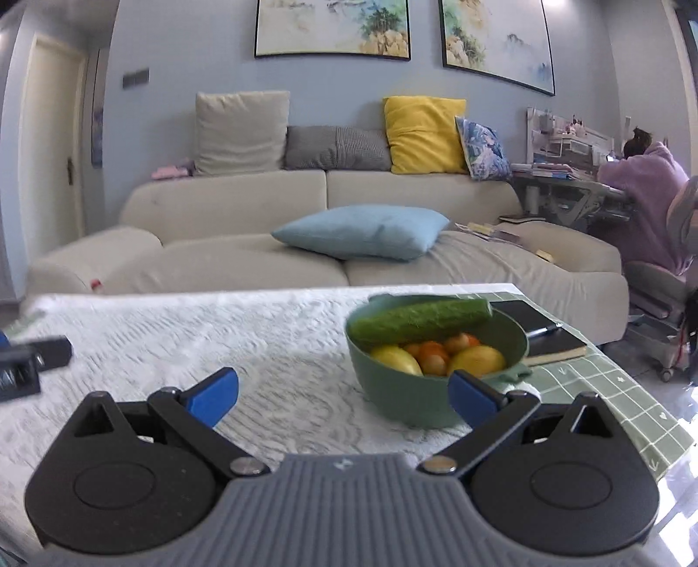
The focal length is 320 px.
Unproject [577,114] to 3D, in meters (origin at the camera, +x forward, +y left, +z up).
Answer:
(1.499, -1.543, 1.184)

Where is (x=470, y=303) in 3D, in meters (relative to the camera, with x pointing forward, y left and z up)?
(0.339, -0.138, -0.010)

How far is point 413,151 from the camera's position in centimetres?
138.5

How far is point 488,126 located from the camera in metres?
1.516

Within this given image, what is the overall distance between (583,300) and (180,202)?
160.5 cm

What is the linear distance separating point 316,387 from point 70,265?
90.5 cm

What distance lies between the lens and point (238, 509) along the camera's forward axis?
42 mm

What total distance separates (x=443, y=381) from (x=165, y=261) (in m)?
0.892

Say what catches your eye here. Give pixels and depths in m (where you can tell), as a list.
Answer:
- lace-covered bench (183, 323)
- green bowl (406, 392): 0.266 m
- cucumber (418, 321): 0.330 m

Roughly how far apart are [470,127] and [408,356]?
1.482 m

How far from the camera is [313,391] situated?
35.9 cm

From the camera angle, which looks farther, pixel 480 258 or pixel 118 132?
pixel 118 132

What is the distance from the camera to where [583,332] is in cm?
84.7

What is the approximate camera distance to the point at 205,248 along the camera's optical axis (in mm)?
988

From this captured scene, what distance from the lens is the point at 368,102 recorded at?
1.426m

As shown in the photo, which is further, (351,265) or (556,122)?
(556,122)

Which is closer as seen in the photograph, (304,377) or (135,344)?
(304,377)

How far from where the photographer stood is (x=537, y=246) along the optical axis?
1.076 meters
